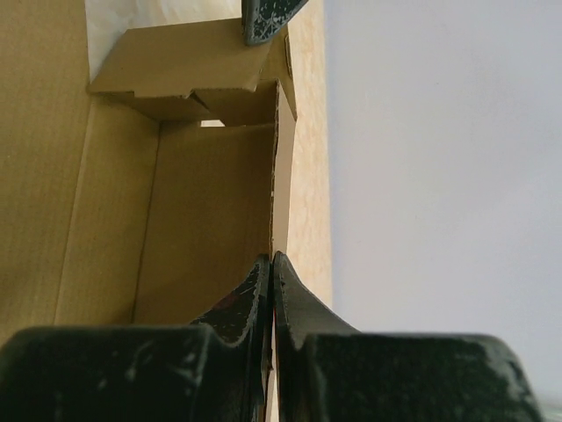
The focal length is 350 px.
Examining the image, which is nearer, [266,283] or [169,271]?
[266,283]

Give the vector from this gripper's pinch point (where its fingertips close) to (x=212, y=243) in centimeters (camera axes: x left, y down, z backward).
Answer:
(3.5, -0.3, -4.7)

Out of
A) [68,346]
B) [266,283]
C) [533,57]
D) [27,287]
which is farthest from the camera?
[533,57]

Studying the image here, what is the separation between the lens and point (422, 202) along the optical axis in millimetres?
633

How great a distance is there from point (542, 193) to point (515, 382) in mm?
669

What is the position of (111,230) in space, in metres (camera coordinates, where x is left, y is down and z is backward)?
(0.091, 0.009, -0.185)

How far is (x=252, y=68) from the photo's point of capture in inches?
5.73

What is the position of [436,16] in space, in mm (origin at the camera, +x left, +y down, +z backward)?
(-239, -303, -522)

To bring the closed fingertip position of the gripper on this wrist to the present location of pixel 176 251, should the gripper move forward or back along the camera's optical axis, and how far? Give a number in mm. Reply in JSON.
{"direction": "forward", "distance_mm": 54}

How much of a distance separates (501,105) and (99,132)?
1.910 ft

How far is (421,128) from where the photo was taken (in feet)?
1.93

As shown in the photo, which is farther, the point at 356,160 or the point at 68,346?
the point at 356,160

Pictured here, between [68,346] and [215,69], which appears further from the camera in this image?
[215,69]

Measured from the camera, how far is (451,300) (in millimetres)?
683

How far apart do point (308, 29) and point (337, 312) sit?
58.5cm

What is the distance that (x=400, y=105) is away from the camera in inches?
23.10

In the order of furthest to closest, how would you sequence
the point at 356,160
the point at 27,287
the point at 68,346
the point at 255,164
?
the point at 356,160, the point at 255,164, the point at 27,287, the point at 68,346

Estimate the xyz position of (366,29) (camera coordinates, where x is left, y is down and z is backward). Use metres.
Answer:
(-0.141, -0.303, -0.562)

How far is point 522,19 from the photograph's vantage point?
0.49 m

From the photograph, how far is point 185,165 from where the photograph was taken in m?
0.20

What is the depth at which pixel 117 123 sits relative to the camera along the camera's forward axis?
18.3 cm

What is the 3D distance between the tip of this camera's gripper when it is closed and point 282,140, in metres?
0.05

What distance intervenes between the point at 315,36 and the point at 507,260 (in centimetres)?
51.2

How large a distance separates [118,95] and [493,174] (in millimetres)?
595

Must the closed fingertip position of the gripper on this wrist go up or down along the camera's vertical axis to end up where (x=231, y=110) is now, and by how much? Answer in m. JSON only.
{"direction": "up", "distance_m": 0.072}

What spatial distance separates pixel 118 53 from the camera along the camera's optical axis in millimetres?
173

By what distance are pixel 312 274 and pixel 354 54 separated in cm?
38.2
